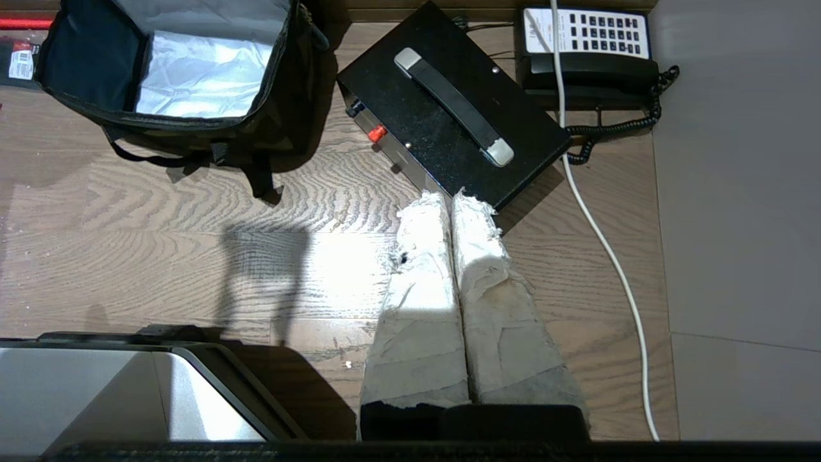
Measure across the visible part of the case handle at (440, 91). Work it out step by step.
True span ≈ 20.2 cm
Opposite edges: (401, 51), (509, 161)
Span in the image = √((509 - 401)² + (161 - 51)²) = 154 px
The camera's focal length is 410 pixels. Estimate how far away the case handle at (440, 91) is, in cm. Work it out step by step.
Distance from the camera = focal length · true span / span in the image = 410 · 20.2 / 154 = 53.8 cm
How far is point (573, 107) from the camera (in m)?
0.658
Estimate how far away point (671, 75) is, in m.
0.609
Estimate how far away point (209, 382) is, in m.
0.359
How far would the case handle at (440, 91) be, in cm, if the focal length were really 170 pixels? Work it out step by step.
Distance from the camera = focal length · true span / span in the image = 170 · 20.2 / 154 = 22.3 cm
